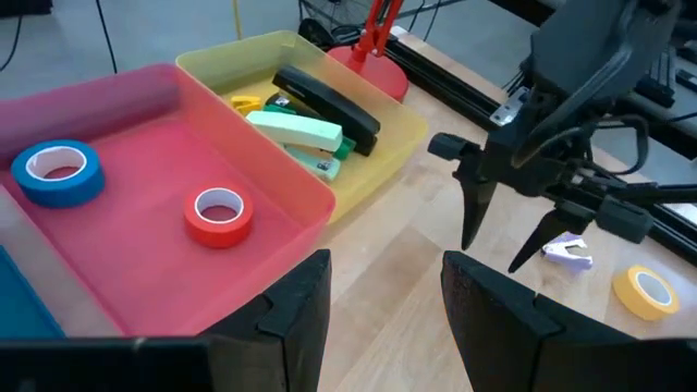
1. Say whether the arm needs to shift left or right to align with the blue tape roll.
left
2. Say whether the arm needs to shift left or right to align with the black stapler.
left
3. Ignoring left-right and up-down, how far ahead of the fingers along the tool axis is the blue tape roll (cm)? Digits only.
21.4
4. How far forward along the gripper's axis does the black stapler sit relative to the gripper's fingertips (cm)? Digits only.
35.9
